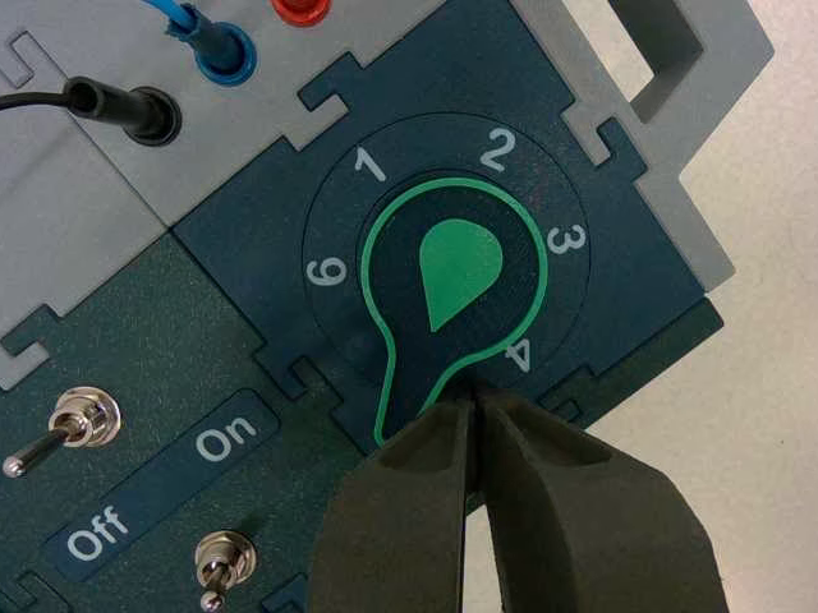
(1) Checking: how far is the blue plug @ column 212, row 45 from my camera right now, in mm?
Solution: 114 mm from the camera.
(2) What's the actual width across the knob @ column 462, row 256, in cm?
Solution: It measures about 2 cm.
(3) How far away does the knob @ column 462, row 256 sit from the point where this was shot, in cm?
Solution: About 12 cm.
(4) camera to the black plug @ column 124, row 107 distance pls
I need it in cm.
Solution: It's about 11 cm away.
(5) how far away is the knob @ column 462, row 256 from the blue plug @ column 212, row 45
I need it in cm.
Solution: Somewhere around 7 cm.
